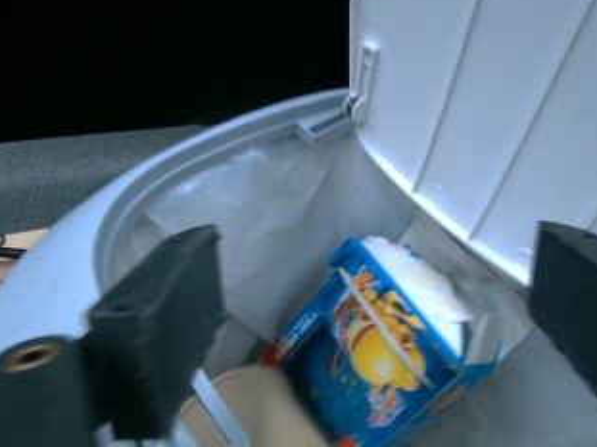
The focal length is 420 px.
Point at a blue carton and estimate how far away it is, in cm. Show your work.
Pixel: (365, 359)
Endpoints: (305, 306), (434, 415)
Apparent size = sqrt((434 - 305)^2 + (415 - 306)^2) = 169 px
Real size ≈ 8.7 cm
Distance from the camera = focal length * real size / apparent size = 420 * 8.7 / 169 = 21.6 cm
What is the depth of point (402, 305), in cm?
20.5
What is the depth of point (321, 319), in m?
0.23
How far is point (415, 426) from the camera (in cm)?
20.8
